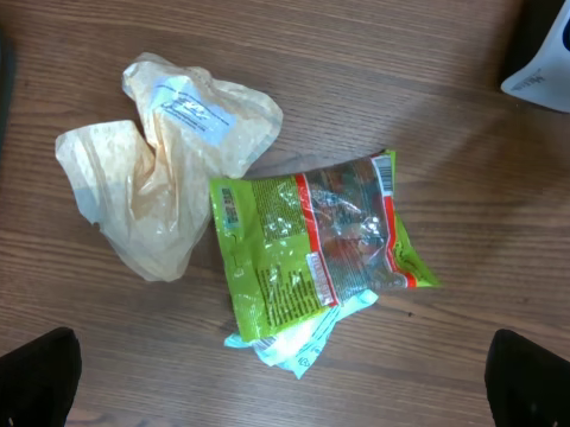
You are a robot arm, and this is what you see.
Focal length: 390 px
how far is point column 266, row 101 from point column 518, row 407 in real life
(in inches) 11.8 in
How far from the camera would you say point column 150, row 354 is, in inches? 14.7 in
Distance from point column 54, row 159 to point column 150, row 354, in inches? 8.1 in
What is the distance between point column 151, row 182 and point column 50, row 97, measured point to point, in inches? 5.8 in
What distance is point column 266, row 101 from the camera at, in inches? 13.3 in
